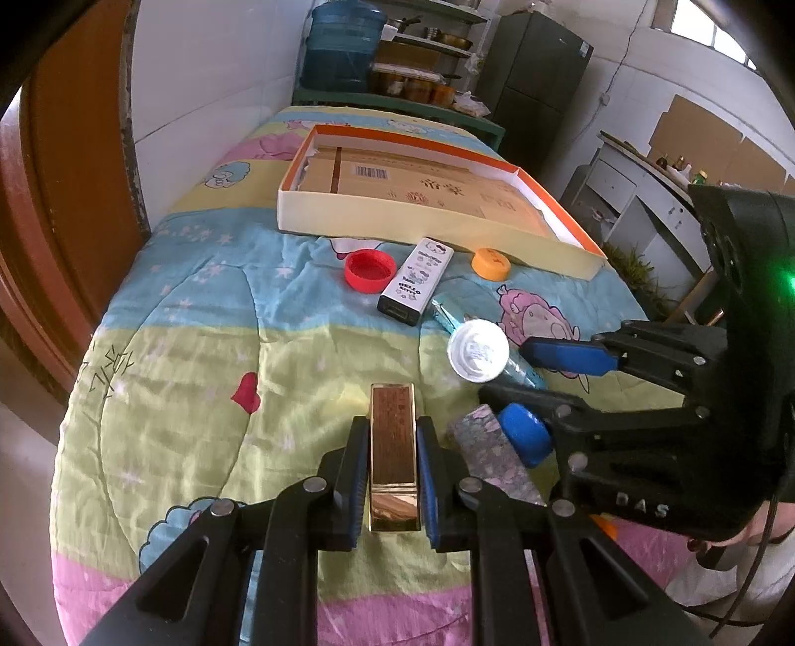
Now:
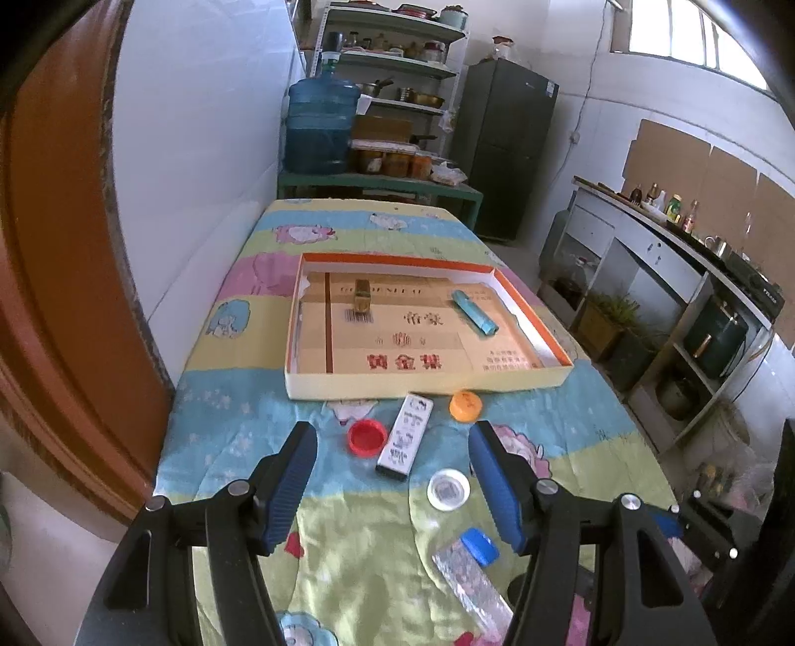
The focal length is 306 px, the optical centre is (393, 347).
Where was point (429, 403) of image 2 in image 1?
[448, 249]
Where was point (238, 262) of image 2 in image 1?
[244, 140]
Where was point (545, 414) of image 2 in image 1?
[577, 298]
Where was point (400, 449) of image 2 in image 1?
[412, 285]
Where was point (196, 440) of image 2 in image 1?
[158, 270]
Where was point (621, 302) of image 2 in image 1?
[636, 261]
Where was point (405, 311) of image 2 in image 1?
[423, 178]
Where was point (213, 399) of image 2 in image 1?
[191, 233]
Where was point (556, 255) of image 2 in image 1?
[574, 204]
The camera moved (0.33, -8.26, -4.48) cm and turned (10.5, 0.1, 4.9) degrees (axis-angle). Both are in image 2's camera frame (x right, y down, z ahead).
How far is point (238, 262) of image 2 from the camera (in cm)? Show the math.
Same point in image 1: (244, 140)
Lens distortion: too large to triangulate
Depth by eye ≈ 41.9 cm
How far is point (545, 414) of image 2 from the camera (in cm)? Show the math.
Same point in image 1: (577, 298)
Lens distortion: too large to triangulate
Depth by eye ≈ 28.4 cm
